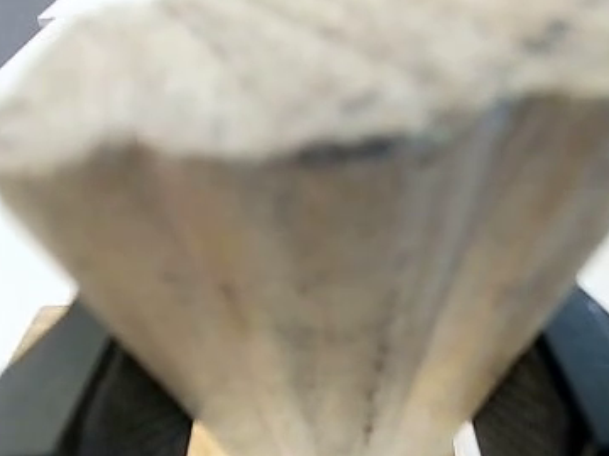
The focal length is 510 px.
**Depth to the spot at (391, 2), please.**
Somewhere near 4.9cm.

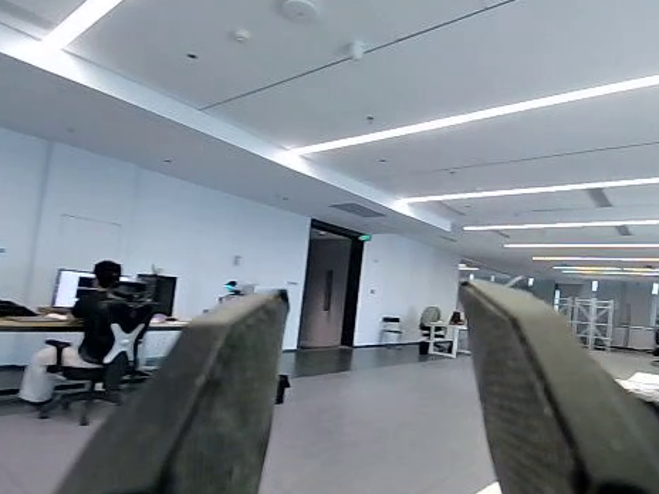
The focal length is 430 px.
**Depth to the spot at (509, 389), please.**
Somewhere near 6.8cm.

